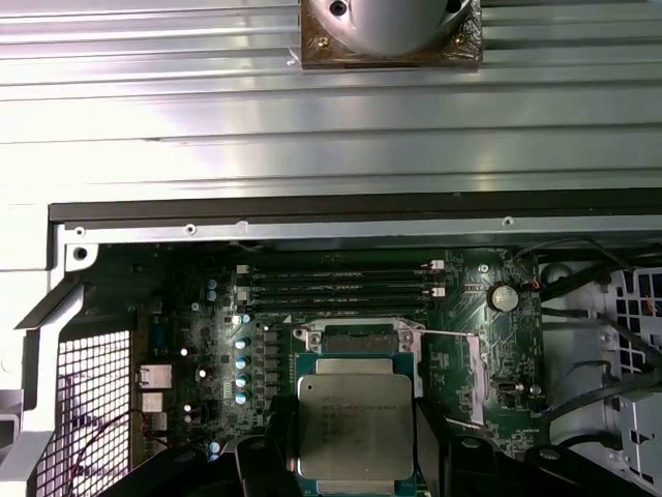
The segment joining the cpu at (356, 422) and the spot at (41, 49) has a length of 43.4 cm.
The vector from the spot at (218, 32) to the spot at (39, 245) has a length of 27.6 cm.
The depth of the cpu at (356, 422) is 15.2 cm.
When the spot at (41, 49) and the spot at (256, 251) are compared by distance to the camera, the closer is the spot at (256, 251).
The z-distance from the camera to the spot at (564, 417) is 32.4 cm.
